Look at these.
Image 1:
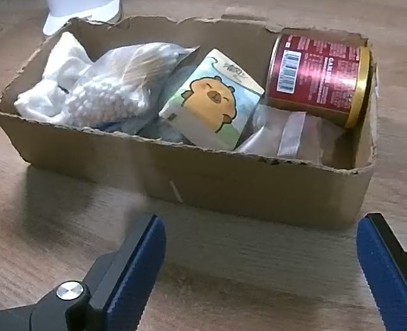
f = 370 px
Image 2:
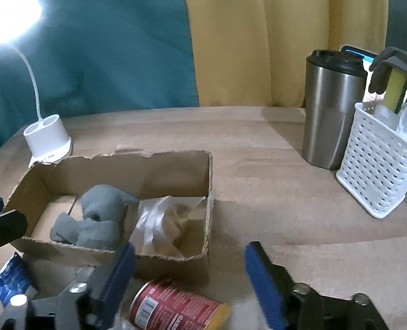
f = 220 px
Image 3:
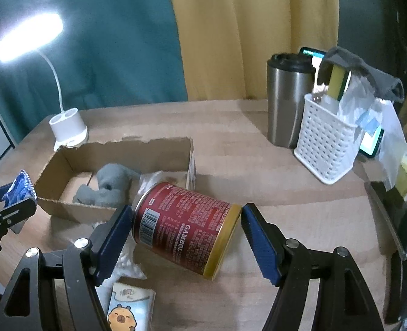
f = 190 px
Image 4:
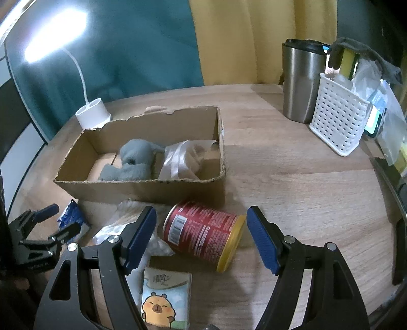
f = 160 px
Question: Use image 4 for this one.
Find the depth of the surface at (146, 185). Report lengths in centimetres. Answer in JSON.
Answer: {"answer_cm": 14.3}

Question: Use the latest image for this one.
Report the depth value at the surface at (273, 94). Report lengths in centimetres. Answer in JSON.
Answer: {"answer_cm": 36.0}

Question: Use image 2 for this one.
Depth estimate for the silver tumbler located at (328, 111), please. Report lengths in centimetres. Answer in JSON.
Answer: {"answer_cm": 24.7}

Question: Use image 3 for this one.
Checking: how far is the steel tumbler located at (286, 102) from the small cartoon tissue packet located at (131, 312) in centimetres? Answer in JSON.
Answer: {"answer_cm": 35.6}

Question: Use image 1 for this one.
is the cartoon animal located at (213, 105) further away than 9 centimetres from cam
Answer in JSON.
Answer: {"answer": true}

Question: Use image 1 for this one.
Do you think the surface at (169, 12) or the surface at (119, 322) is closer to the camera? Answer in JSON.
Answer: {"answer": "surface at (119, 322)"}

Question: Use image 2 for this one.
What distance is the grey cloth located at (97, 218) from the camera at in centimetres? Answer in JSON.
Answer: {"answer_cm": 21.0}

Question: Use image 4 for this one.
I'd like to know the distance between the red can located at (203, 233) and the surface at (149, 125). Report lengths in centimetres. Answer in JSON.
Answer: {"answer_cm": 18.6}

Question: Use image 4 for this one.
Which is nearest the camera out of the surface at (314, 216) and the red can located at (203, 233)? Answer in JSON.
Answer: {"answer": "red can located at (203, 233)"}

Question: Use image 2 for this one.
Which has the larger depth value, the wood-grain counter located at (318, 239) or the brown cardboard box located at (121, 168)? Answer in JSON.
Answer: {"answer": "brown cardboard box"}

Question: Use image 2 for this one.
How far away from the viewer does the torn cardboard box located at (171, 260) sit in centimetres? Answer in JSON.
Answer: {"answer_cm": 14.3}

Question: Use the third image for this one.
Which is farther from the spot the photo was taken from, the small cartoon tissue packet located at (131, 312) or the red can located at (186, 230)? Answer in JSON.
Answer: {"answer": "small cartoon tissue packet"}

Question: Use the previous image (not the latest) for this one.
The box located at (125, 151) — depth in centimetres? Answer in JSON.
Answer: {"answer_cm": 28.4}

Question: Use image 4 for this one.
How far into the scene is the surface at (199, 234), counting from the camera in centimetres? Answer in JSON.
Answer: {"answer_cm": 11.6}

